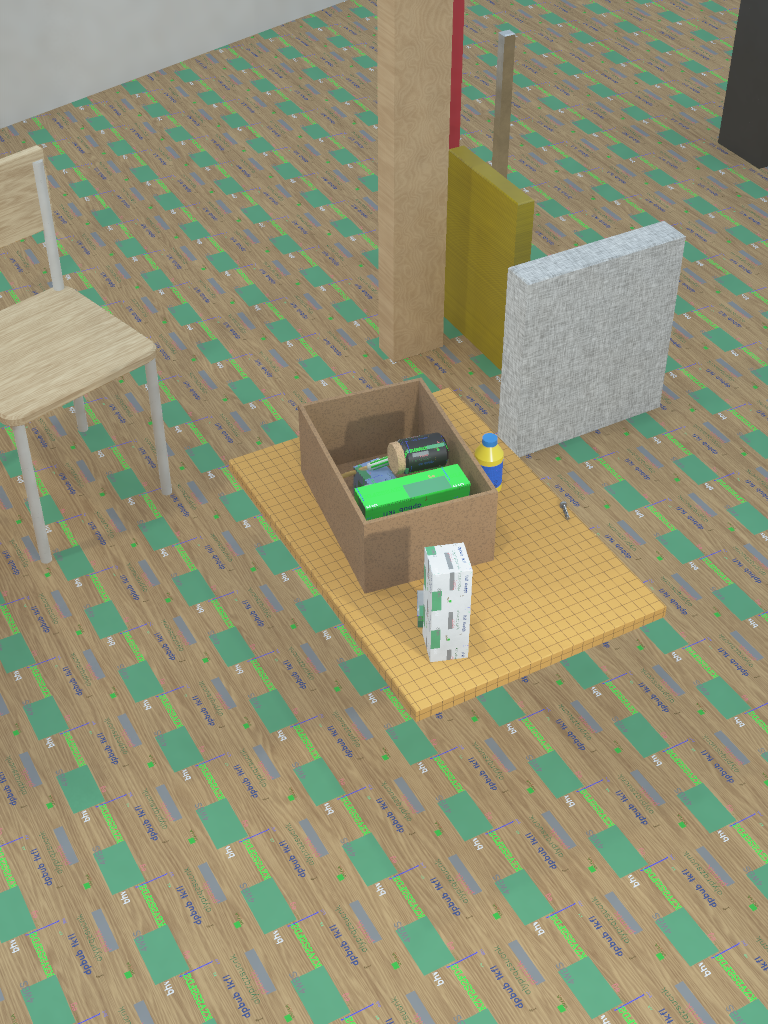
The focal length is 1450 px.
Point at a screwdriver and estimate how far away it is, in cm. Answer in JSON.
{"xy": [370, 466], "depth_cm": 281.8}
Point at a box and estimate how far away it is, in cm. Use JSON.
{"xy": [447, 601], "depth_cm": 246.2}
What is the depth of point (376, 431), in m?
2.947
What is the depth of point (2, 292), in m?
4.593
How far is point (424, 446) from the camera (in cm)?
275.1
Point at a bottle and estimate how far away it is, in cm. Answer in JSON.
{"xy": [491, 458], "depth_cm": 284.0}
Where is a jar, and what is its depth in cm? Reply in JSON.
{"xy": [418, 453], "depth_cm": 274.5}
